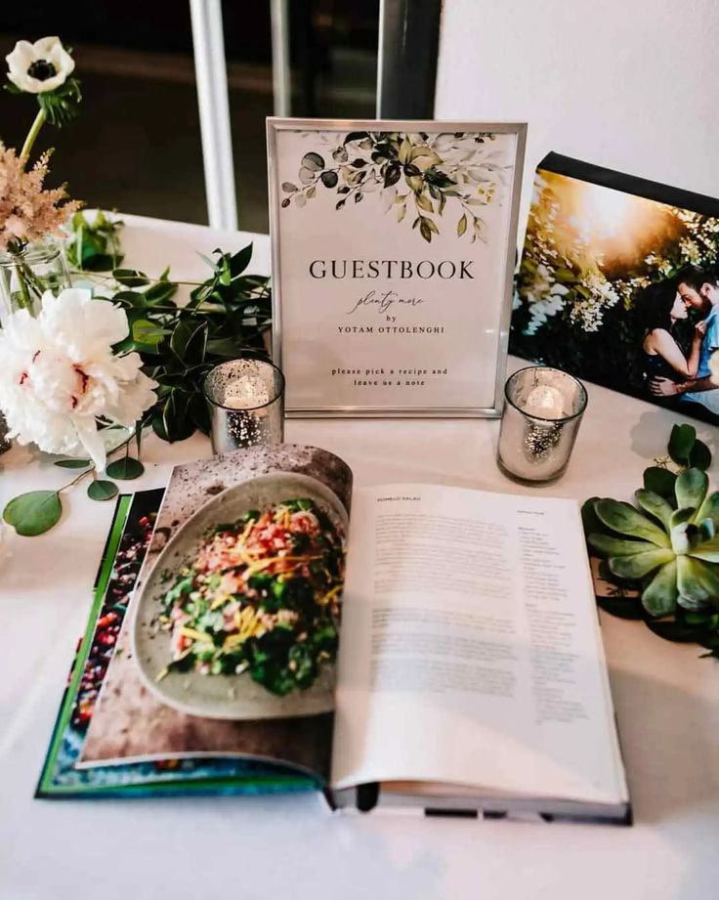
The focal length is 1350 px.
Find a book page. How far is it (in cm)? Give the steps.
Location: (473, 646)
Edges: (405, 485), (534, 795)
Apparent span = sqrt((534 - 405)**2 + (795 - 485)**2) = 336 px
True span ~ 24.2 cm
Depth = focal length * true span / apparent span = 1350 * 24.2 / 336 = 97.2 cm
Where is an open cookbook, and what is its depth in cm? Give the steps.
Location: (345, 650)
Edges: (91, 625), (604, 669)
Apparent span = sqrt((604 - 91)**2 + (669 - 625)**2) = 515 px
True span ~ 36.5 cm
Depth = focal length * true span / apparent span = 1350 * 36.5 / 515 = 95.7 cm
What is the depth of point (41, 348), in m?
1.021
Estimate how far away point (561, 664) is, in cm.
96.5
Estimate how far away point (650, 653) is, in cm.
100.9
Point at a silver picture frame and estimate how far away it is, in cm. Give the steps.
Location: (507, 266)
Edges: (375, 119), (419, 415)
Apparent span = sqrt((419 - 375)**2 + (415 - 119)**2) = 299 px
True span ~ 25.3 cm
Depth = focal length * true span / apparent span = 1350 * 25.3 / 299 = 114.2 cm
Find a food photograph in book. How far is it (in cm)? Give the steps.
Location: (234, 616)
Edges: (182, 756), (296, 449)
Apparent span = sqrt((296 - 182)**2 + (756 - 449)**2) = 327 px
True span ~ 23.3 cm
Depth = focal length * true span / apparent span = 1350 * 23.3 / 327 = 96.2 cm
